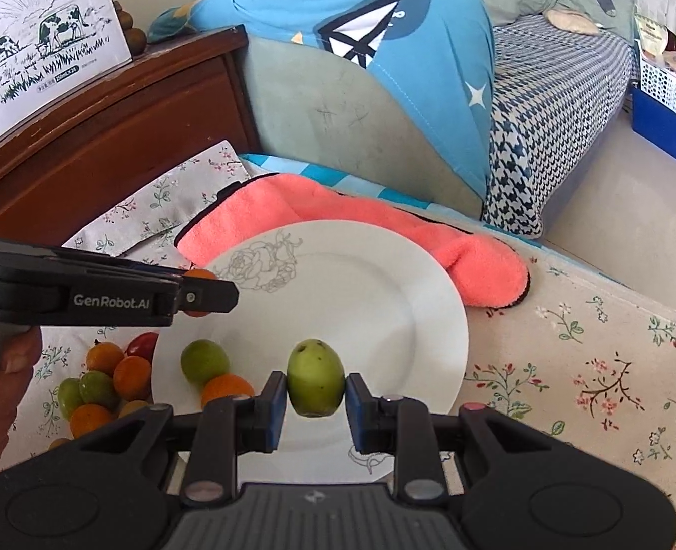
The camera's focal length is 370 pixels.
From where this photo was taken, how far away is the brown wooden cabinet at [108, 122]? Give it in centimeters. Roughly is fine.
The brown wooden cabinet at [108, 122] sits about 33 centimeters away.
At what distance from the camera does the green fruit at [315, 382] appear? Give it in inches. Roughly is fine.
5 inches.
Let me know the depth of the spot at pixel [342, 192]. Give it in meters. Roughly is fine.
The depth is 0.37 meters.
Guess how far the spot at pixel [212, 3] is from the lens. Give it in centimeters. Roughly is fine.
Estimated at 39 centimeters.
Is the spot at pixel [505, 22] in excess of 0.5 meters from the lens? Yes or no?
yes
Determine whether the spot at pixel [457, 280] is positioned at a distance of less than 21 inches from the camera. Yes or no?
yes
